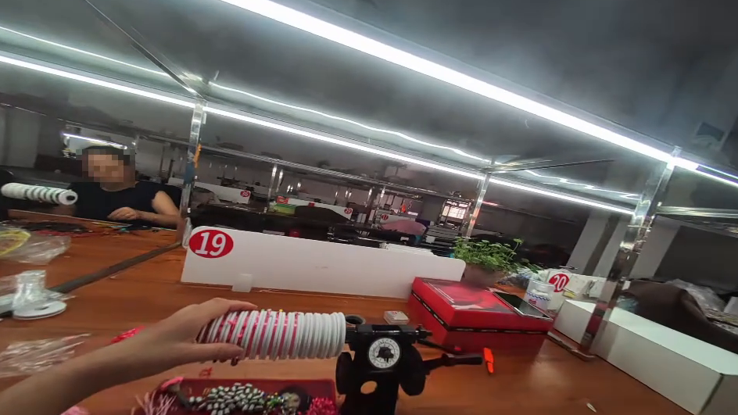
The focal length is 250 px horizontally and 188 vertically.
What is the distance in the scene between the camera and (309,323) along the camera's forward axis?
0.970 ft

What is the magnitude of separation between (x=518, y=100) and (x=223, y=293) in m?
0.87

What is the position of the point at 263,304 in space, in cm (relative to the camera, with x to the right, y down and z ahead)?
(-26.9, 33.1, 61.5)

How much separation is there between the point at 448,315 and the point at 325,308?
1.047 ft

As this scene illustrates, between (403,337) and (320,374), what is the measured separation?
18.7cm

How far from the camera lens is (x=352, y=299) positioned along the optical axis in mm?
737

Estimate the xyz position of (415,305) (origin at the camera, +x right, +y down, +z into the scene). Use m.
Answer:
(0.144, 0.404, 0.734)

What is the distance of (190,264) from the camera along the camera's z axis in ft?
2.15

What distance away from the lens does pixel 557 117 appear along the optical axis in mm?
467

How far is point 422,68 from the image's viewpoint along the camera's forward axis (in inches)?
15.85

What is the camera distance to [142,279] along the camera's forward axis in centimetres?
67.6

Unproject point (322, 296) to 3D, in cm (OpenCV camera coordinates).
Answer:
(-14.4, 36.3, 73.8)

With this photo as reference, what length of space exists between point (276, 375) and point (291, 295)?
330mm

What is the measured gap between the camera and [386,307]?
707mm

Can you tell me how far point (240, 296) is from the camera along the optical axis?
0.65 meters

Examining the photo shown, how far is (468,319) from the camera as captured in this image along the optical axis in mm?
541

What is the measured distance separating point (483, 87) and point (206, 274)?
0.83 meters
